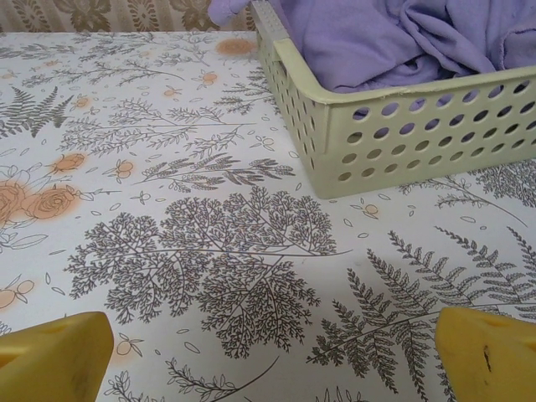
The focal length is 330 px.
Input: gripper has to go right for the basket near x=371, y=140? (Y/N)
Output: Y.
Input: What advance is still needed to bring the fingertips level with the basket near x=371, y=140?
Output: Roughly 10cm.
